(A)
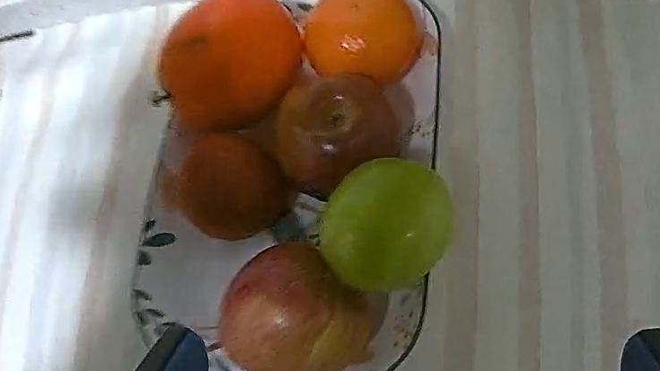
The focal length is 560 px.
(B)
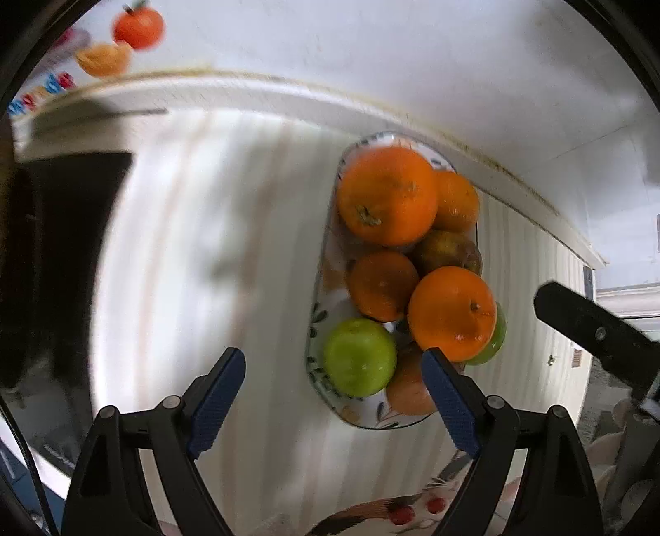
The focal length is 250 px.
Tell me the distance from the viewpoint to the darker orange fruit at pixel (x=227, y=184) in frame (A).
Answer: 10.2 inches.
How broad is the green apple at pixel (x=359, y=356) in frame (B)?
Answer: 2.0 inches.
